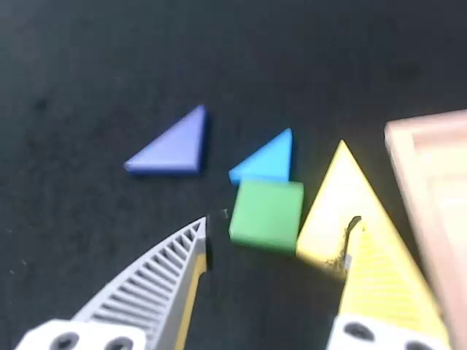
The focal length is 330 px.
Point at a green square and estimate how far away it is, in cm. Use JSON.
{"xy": [266, 214], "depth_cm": 17.7}
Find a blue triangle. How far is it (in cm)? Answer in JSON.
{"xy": [174, 153], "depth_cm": 20.8}
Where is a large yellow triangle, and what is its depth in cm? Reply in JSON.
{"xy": [346, 196], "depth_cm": 17.5}
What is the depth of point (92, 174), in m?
0.218
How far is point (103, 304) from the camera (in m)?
0.084
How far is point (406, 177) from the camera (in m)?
0.176
